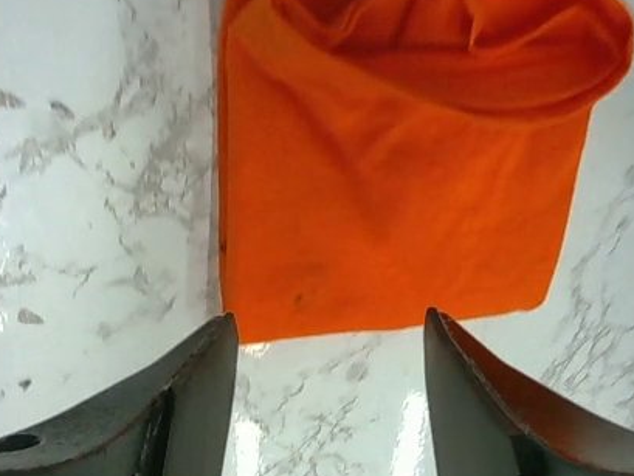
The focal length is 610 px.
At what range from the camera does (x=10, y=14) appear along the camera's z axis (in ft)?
0.72

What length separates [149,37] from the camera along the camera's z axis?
9.28 inches

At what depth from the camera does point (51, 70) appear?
229 millimetres

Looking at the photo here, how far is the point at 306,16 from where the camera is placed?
21.0 centimetres

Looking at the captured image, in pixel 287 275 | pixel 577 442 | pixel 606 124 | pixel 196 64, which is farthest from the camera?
pixel 606 124

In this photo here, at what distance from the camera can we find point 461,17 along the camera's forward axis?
9.64 inches

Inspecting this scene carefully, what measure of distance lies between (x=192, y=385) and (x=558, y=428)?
5.7 cm

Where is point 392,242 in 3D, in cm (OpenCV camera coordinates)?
(3.6, 0.2, 28.3)

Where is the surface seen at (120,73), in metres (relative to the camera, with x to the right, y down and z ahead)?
(-0.076, -0.063, 0.237)

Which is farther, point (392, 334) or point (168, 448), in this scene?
point (392, 334)

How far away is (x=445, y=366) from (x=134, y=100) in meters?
0.18

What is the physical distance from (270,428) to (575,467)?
0.28 meters

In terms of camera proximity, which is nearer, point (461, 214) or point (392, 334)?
point (461, 214)

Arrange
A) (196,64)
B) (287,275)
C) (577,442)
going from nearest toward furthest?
(577,442) → (196,64) → (287,275)

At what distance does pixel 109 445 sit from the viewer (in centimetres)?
7.2

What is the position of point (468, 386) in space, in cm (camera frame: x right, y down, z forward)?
(2.4, 2.4, 9.6)

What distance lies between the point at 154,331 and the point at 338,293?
0.09 metres

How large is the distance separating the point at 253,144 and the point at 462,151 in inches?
3.85

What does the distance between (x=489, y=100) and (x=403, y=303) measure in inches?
4.15

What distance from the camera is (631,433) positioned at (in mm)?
78

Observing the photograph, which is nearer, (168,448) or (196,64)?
(168,448)

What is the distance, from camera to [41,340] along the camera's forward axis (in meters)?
0.27

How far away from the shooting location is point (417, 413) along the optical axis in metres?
0.36
